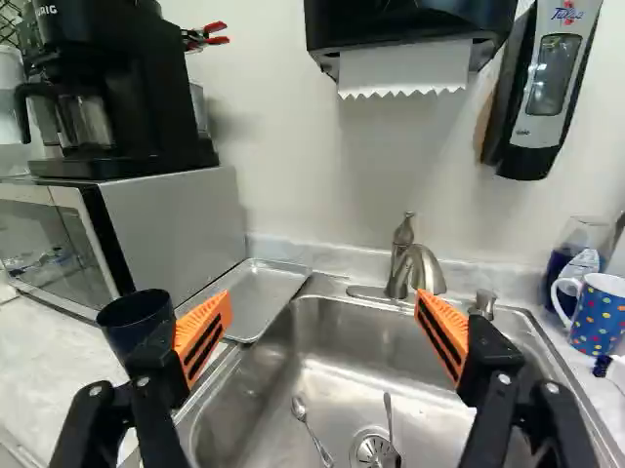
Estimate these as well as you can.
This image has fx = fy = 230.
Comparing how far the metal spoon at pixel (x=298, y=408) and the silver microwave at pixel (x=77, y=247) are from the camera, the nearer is the silver microwave.
